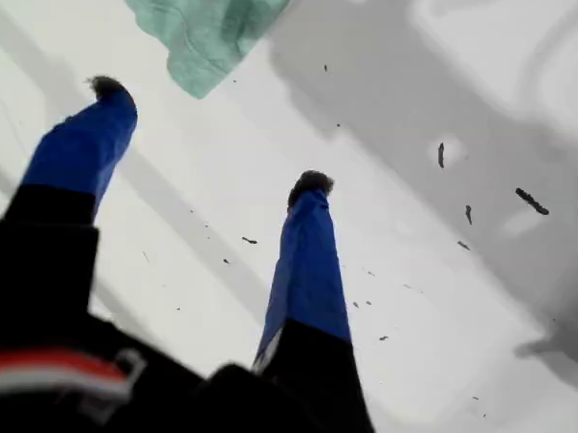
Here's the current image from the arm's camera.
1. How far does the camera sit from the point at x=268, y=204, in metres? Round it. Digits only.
0.26
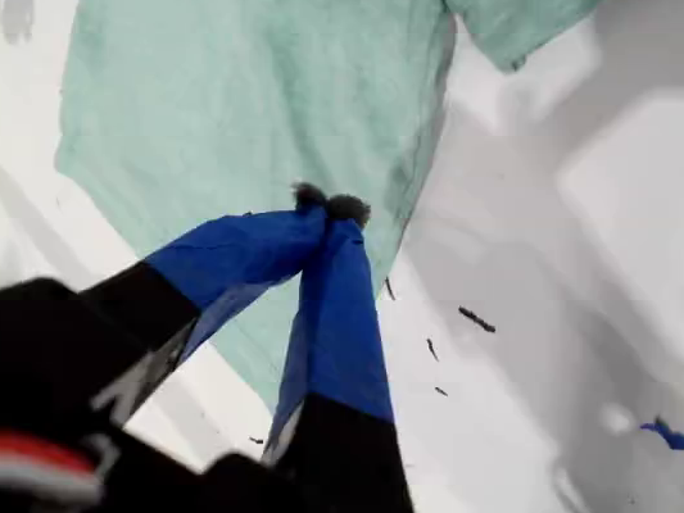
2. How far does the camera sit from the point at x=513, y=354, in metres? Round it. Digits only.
0.23
